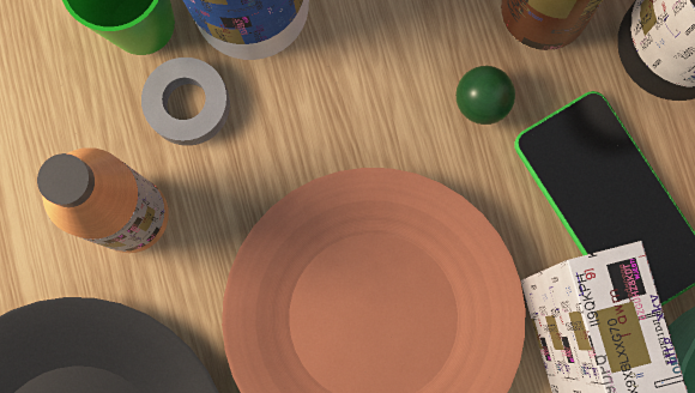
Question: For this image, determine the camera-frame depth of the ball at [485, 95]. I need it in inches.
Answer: 27.8 inches

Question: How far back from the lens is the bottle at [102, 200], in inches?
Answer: 23.9 inches

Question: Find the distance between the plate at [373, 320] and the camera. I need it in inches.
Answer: 28.5 inches

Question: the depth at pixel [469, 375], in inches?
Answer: 27.9 inches

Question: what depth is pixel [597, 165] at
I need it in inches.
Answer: 28.8 inches

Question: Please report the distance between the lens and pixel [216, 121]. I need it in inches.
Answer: 28.8 inches

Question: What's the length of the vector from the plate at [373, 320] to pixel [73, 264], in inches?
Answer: 8.8 inches

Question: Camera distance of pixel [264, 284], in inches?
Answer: 28.4 inches

